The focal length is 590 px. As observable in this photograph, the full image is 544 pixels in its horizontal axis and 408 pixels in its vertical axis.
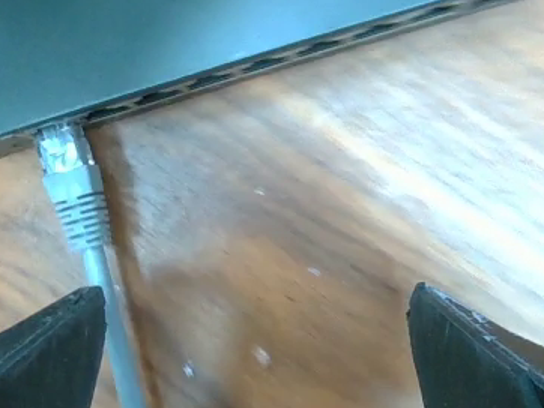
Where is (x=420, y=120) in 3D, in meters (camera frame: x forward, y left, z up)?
(0.162, -0.040, 0.022)

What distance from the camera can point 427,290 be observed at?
152 mm

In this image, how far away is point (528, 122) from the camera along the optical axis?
16.0 cm

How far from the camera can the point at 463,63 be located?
16.1 centimetres

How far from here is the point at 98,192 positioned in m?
0.157

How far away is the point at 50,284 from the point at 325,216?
83 mm

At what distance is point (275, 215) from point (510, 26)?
0.080 metres

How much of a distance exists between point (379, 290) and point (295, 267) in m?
0.024

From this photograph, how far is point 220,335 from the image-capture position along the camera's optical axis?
0.554ft

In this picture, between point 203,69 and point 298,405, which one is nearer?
point 203,69

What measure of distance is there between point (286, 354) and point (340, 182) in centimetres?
5.1

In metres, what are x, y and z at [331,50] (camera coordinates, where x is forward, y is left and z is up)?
(0.159, -0.016, 0.041)

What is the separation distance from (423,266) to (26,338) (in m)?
0.104

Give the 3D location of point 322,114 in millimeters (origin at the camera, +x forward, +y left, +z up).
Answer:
(164, -14, 24)

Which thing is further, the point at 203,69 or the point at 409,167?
the point at 409,167

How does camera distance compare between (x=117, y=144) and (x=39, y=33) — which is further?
(x=117, y=144)

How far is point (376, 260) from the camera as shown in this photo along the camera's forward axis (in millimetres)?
164

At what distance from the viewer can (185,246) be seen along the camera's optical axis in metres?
0.169

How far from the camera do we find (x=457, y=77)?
6.34 inches

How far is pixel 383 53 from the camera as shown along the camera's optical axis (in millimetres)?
162
